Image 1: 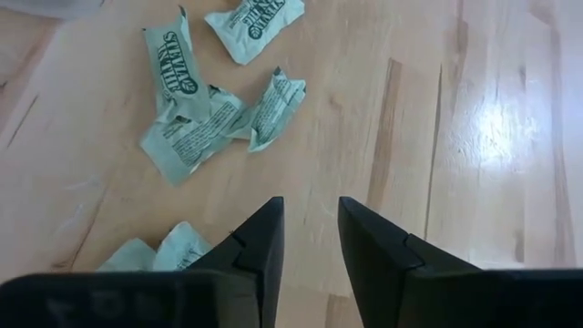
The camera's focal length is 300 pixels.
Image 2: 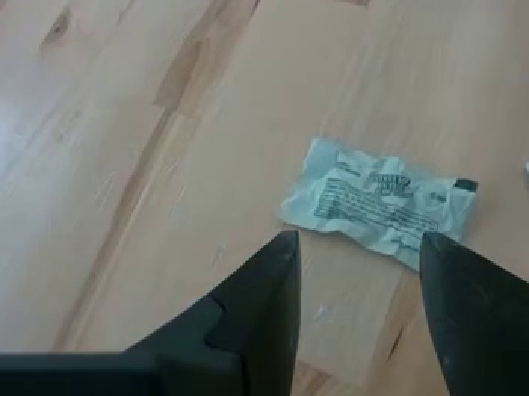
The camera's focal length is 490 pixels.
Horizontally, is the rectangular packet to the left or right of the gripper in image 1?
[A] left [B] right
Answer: [A]
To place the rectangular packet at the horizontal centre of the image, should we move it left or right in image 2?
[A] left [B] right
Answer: [A]
